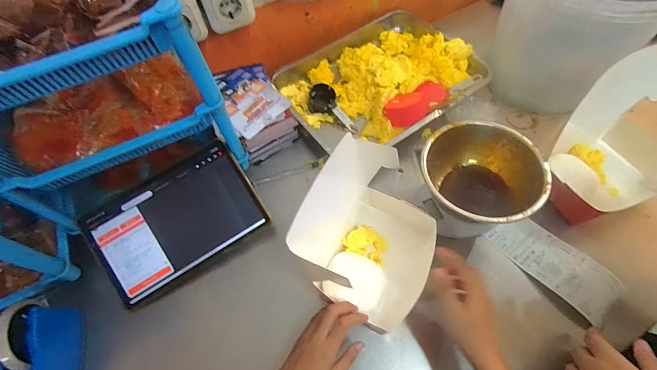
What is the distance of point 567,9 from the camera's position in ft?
1.516

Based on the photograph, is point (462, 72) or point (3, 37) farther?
point (462, 72)

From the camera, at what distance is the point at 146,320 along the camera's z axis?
0.488 m

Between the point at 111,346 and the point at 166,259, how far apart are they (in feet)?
0.472

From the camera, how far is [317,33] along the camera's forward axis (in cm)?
71.7

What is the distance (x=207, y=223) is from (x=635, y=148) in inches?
29.69

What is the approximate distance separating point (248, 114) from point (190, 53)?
0.185 meters

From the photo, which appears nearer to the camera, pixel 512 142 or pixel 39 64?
pixel 39 64

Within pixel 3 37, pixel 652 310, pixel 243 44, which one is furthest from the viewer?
pixel 243 44

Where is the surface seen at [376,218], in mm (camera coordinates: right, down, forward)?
(83, 57, 549)

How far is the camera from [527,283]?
0.472 meters

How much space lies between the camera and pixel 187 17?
51.3 centimetres

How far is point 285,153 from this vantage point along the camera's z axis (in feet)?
2.032

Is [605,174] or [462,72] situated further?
[462,72]

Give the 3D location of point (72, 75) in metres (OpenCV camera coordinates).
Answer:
(-0.269, -0.115, 0.338)

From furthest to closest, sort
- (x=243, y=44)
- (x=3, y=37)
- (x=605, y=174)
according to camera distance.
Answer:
1. (x=243, y=44)
2. (x=605, y=174)
3. (x=3, y=37)

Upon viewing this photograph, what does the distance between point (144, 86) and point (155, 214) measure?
0.639 ft

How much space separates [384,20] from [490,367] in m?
0.708

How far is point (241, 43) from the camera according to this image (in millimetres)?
646

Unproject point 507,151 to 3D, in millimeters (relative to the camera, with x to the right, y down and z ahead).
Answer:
(278, -52, 497)

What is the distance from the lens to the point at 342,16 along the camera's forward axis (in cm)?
70.3

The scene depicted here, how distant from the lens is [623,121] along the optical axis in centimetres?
61.7

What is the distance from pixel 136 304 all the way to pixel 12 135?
291 millimetres
